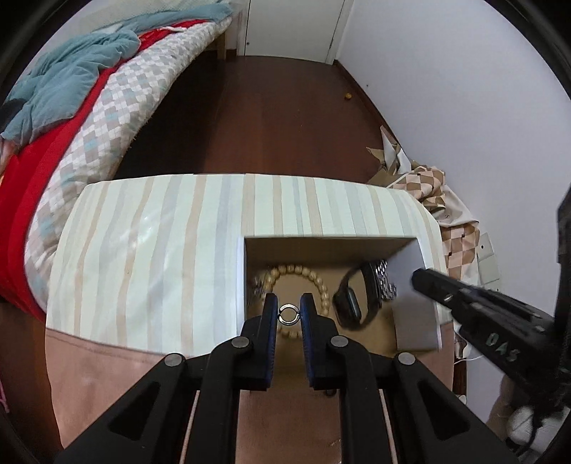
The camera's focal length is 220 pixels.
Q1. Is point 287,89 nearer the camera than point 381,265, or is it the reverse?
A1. point 381,265

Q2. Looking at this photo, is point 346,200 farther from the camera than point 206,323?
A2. yep

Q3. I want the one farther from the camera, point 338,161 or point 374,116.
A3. point 374,116

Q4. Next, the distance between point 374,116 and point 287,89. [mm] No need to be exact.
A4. 609

